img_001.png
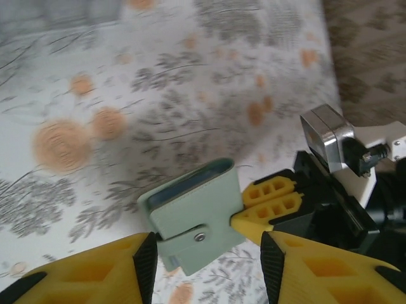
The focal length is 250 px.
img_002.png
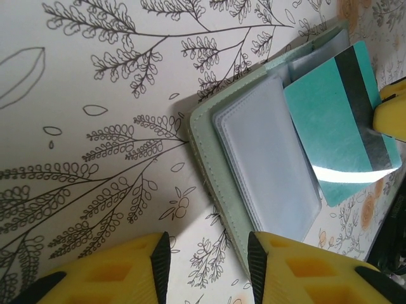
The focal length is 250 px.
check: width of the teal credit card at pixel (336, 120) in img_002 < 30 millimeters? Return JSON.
{"estimate": false}

